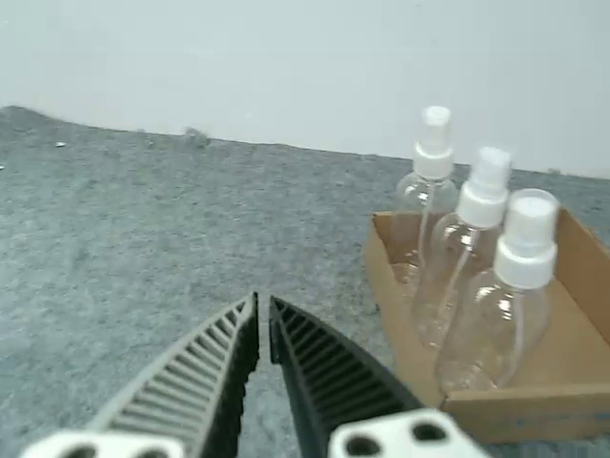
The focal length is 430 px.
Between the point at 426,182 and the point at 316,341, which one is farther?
the point at 426,182

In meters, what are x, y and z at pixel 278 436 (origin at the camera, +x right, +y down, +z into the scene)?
(-0.014, 0.113, 0.239)

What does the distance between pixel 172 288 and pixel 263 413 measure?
0.117 meters

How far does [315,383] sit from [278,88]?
41.6 centimetres

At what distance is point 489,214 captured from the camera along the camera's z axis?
231 millimetres

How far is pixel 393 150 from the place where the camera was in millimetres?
493

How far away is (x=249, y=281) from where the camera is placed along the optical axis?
323 millimetres

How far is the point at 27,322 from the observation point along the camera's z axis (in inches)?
11.37

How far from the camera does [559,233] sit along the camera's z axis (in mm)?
350

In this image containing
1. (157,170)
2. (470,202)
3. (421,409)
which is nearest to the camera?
(421,409)

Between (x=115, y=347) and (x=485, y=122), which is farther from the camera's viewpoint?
(x=485, y=122)

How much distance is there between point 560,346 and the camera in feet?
0.995

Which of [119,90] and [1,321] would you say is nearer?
[1,321]

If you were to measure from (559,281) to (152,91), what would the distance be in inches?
17.68

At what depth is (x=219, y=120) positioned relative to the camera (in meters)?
0.503

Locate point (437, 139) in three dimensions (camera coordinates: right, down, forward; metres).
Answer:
(0.079, -0.055, 0.254)

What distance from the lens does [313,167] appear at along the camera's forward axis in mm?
436

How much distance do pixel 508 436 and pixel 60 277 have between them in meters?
0.316

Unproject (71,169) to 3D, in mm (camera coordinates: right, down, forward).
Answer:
(-225, -61, 418)

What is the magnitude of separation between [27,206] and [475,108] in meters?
0.438

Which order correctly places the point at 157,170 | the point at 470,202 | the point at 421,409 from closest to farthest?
1. the point at 421,409
2. the point at 470,202
3. the point at 157,170

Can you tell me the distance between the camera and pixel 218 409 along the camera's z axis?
85 millimetres

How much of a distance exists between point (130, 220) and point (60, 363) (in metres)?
0.132
